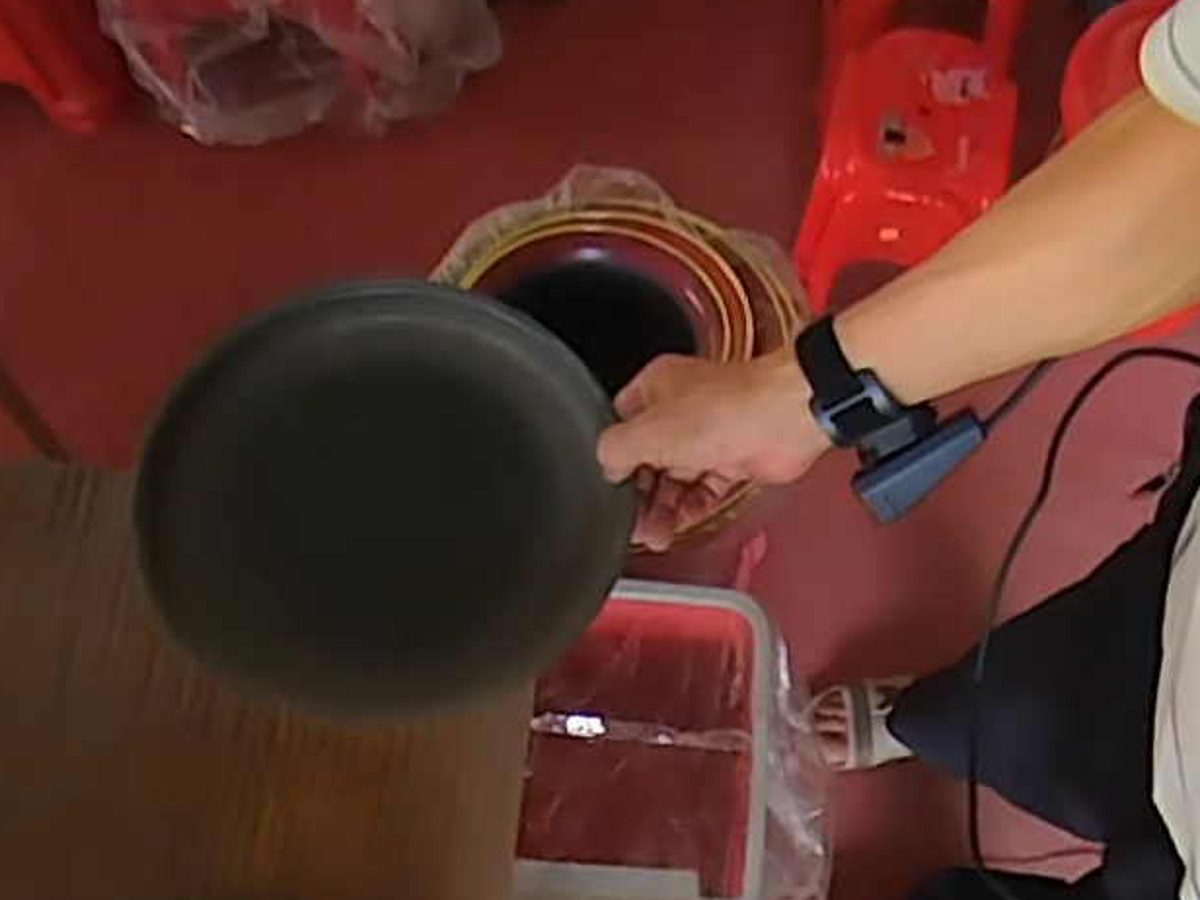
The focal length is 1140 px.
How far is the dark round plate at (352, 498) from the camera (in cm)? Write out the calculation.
Edges: (133, 498), (632, 498)
True size ≈ 26.7 cm
Apparent size = 632 - 133 = 499 px
Depth = focal length · true size / apparent size = 1140 · 26.7 / 499 = 61.0 cm
